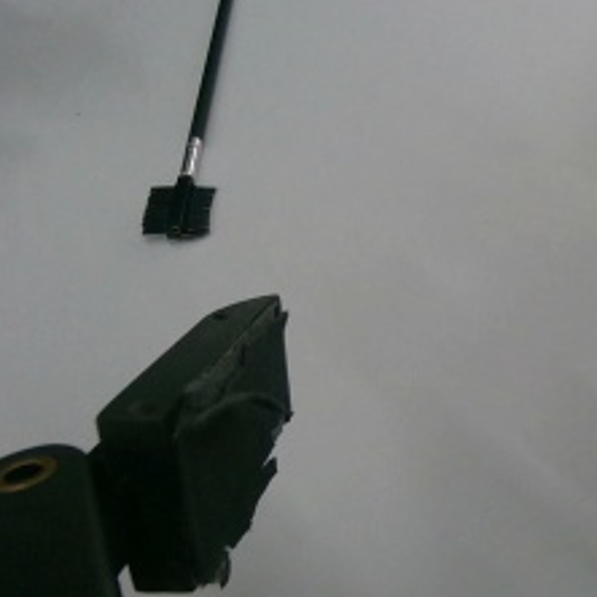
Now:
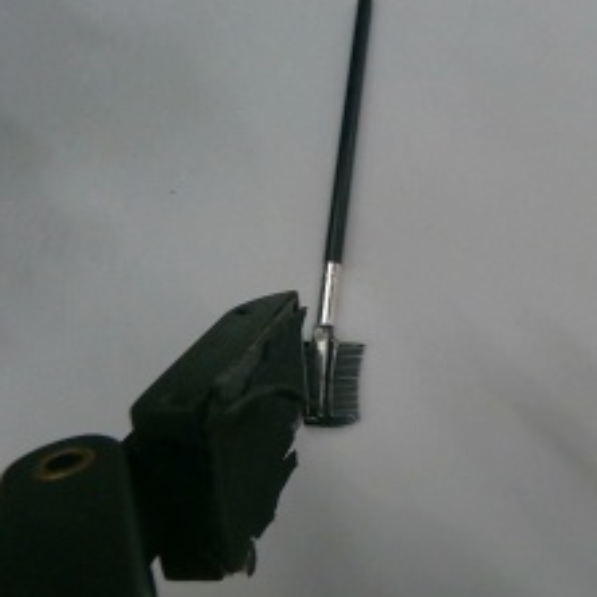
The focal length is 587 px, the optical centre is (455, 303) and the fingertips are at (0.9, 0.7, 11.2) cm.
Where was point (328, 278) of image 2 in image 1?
[194, 148]
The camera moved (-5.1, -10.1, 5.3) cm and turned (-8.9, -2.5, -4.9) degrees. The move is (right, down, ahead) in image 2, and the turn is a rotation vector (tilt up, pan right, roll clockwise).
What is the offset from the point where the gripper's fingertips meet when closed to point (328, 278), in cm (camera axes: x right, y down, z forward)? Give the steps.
Same point in image 1: (194, 148)
Lens distortion: small
With the camera's turn undone = (194, 148) rotated by (8.9, 2.5, 4.9) degrees = (229, 27)
Parallax in y = 27 - 278 = -251 px
Pixels from centre = 27 - 303 = -276 px
Depth = (focal length * move down - pixels from centre * move ahead) / parallax = (587 * (-10.1) - (-276) * 5.3) / (-251) = (-5928.7 - (-1462.8)) / (-251) = -4465.9 / (-251) = 17.8 cm
Right of the camera = (x - centre x) * depth / focal length = (328 - 455) * 17.8 / 587 = -3.9 cm
Down from the camera = (y - centre y) * depth / focal length = (278 - 303) * 17.8 / 587 = -0.8 cm
Offset = (right, down, depth) - fingertips = (-3.9, -0.8, 17.8) - (0.9, 0.7, 11.2) = (-4.8, -1.5, 6.6) cm
Between the fingers? no
